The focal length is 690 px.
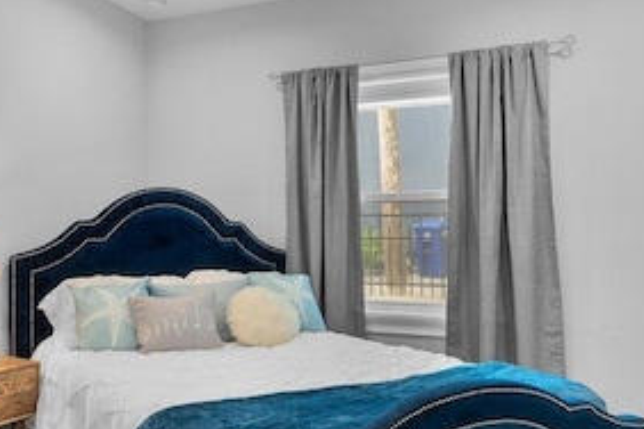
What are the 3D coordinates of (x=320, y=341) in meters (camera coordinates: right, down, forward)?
(-0.02, 0.63, 3.39)

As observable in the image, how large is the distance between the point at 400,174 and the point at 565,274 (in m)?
1.07

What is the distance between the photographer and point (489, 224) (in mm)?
3734

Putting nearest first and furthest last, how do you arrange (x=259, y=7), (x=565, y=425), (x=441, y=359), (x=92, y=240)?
(x=565, y=425) → (x=441, y=359) → (x=92, y=240) → (x=259, y=7)

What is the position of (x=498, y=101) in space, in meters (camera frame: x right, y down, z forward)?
(0.92, -0.60, 3.79)

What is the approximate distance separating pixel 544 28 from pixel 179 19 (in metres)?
2.28

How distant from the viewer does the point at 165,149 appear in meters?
4.57

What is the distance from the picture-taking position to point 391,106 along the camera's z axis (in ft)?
13.8

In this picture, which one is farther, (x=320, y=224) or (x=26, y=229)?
(x=320, y=224)

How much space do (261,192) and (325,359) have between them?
1604 millimetres

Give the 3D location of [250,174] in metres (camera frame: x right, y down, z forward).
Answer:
(-0.48, -0.25, 4.37)

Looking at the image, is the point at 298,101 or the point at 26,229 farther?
the point at 298,101

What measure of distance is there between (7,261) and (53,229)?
393 millimetres

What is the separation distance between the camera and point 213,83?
4461 millimetres

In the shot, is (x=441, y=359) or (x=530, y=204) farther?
(x=530, y=204)

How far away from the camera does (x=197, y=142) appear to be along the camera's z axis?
14.7 feet

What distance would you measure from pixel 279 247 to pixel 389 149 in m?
0.90

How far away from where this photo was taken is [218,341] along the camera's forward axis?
10.6 ft

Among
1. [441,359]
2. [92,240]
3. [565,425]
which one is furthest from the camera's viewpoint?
[92,240]

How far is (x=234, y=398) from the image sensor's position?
235 cm

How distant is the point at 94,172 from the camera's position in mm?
4017

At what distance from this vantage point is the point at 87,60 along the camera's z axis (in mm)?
3983

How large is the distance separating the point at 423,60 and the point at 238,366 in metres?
2.13
